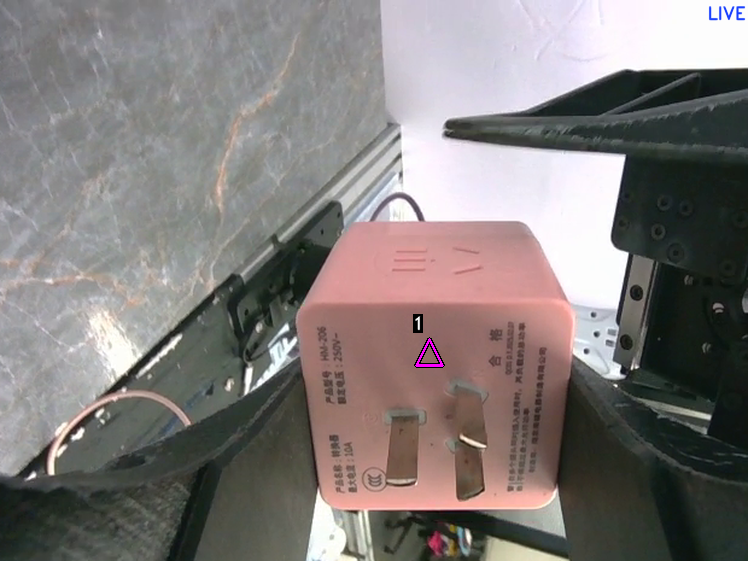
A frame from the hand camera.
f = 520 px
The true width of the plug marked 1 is 5.8 centimeters.
